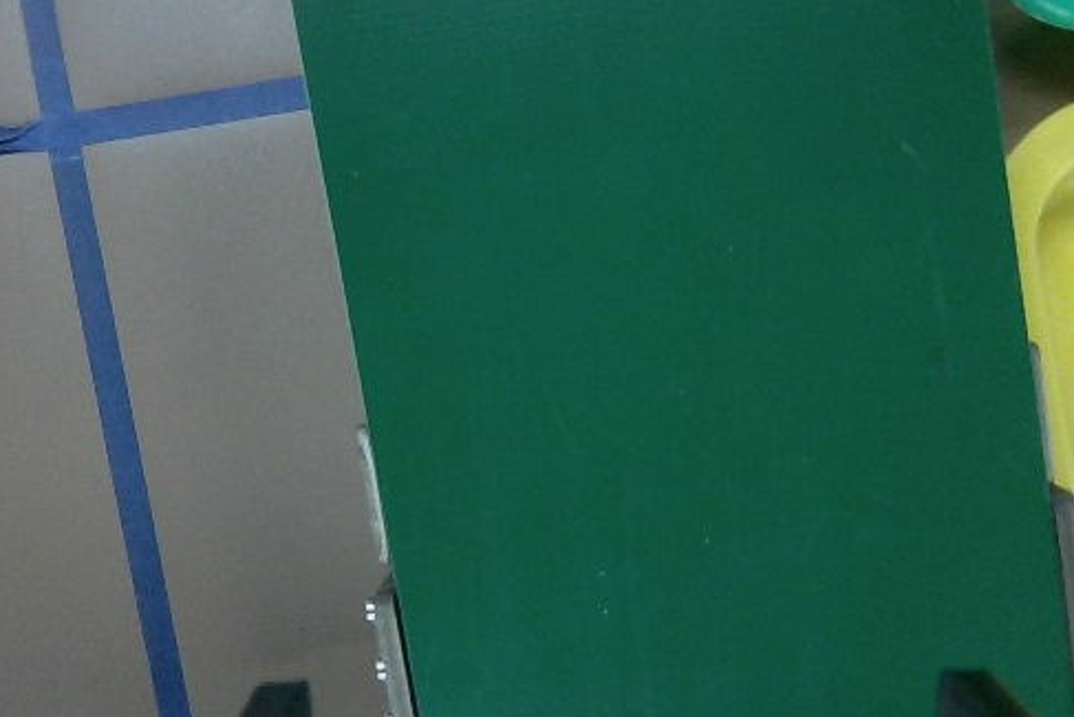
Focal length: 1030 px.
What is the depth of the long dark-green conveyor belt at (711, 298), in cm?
22.7
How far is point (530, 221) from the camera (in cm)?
22.9
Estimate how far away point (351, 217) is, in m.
0.23
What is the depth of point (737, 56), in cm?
22.4
